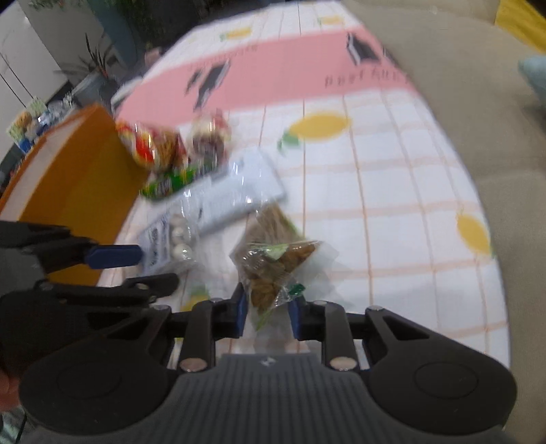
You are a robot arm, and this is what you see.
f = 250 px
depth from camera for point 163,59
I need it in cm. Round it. 60 cm
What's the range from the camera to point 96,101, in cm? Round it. 125 cm
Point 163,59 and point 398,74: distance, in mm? 673 mm
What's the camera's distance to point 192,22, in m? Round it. 2.57 m
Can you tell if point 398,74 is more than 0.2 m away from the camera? Yes
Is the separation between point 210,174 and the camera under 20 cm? No
